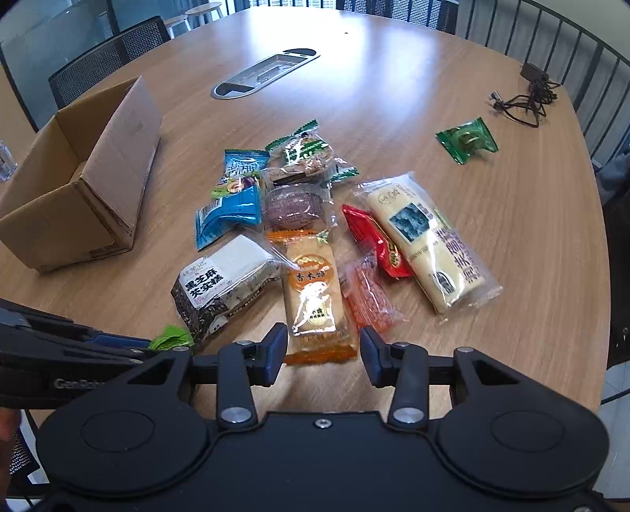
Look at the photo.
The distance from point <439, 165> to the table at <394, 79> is 0.223 meters.
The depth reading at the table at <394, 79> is 0.406 meters.
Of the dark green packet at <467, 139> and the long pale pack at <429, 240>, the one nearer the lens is the long pale pack.
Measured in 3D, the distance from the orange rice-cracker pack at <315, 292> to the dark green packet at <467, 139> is 0.251 meters.
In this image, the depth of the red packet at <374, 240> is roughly 0.216 meters.
